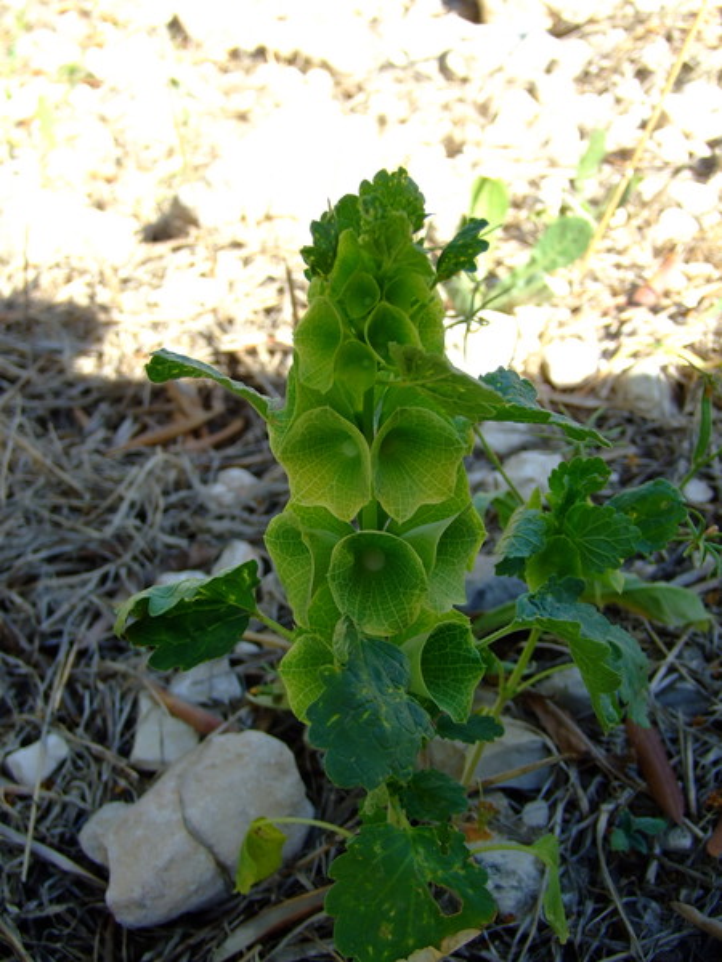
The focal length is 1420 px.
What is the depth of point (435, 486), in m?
0.384
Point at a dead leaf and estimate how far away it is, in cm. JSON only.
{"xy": [657, 770], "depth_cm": 51.1}
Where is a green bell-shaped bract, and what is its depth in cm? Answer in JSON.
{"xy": [414, 460], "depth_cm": 38.7}
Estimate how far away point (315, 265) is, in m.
0.377
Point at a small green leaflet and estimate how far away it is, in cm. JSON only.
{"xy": [480, 393], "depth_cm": 35.8}
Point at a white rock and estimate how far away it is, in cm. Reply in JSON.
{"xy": [194, 828], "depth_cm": 49.9}
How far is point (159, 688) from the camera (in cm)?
56.7
